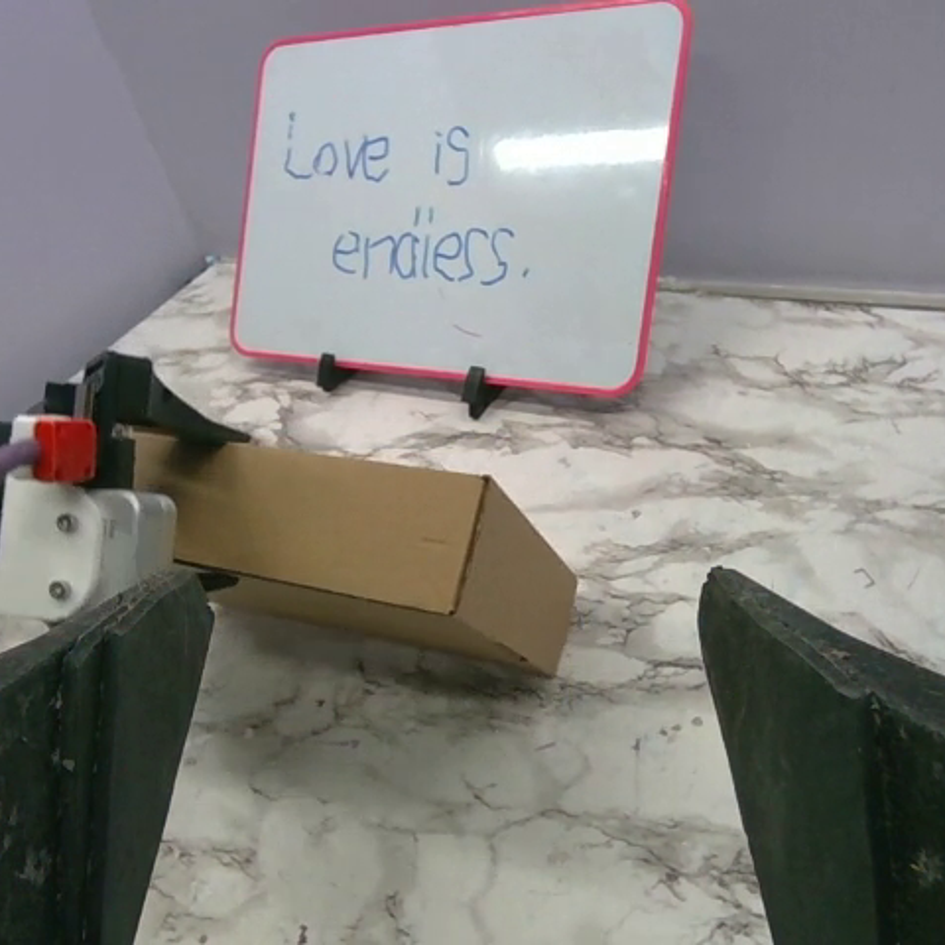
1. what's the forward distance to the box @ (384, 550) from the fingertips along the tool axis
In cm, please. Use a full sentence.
Along where the gripper points, the separation between its tips and the box @ (384, 550) is 13.1 centimeters.
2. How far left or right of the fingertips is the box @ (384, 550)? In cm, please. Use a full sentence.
In the left-right direction, the box @ (384, 550) is displaced from the claw by 3.5 centimeters left.
